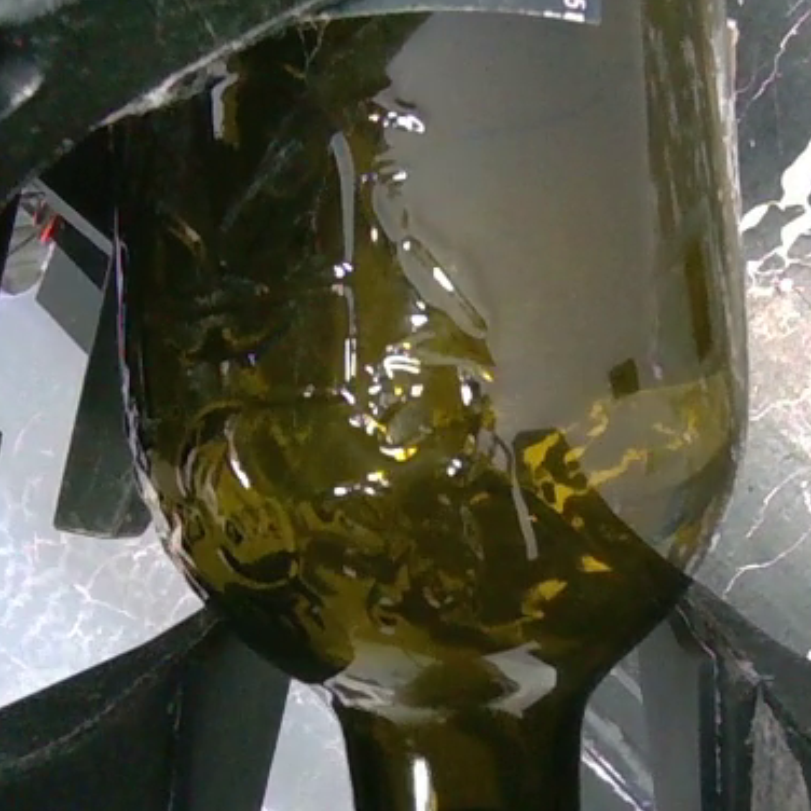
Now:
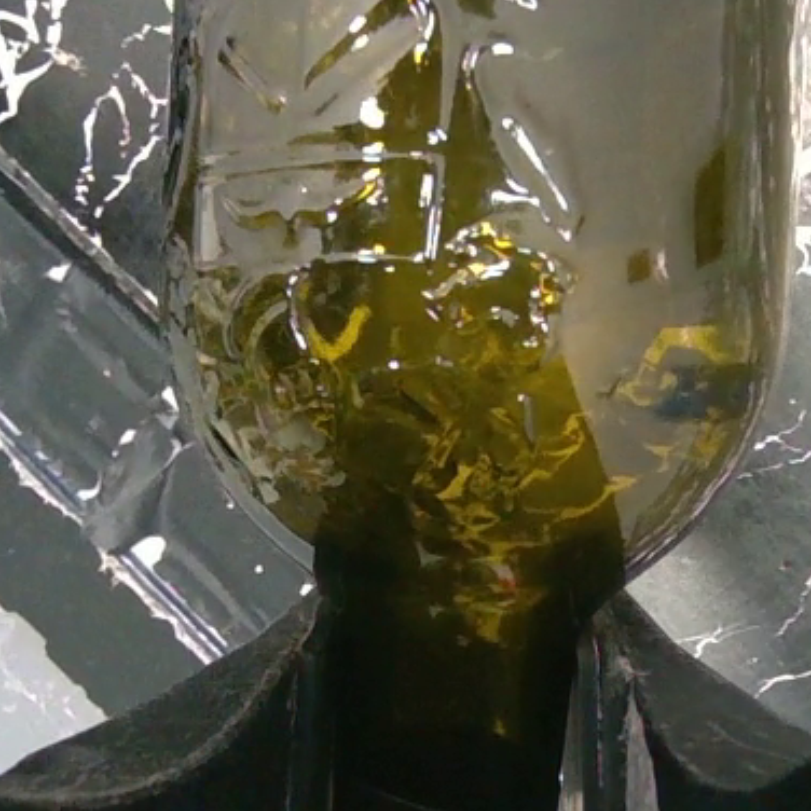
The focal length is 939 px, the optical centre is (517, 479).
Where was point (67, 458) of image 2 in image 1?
hidden
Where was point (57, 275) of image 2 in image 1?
hidden
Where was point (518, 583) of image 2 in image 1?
moved
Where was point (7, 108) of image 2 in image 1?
hidden
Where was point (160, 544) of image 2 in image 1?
hidden
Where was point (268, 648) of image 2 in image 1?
on the gripper
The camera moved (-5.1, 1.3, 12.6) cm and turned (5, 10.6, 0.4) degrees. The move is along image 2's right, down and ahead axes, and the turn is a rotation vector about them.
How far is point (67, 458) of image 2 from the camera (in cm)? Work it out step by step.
Match in image 1: hidden, so can't triangulate
Depth by eye ≈ 30.8 cm
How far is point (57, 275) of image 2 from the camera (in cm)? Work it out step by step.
Match in image 1: hidden, so can't triangulate
Depth by eye ≈ 29.2 cm
